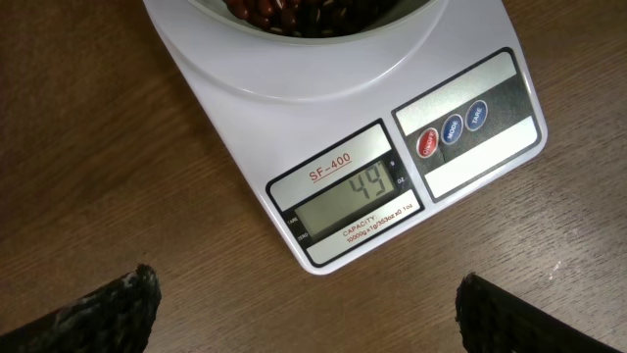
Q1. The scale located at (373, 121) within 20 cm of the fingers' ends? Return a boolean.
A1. true

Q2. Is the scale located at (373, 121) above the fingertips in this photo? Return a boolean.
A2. true

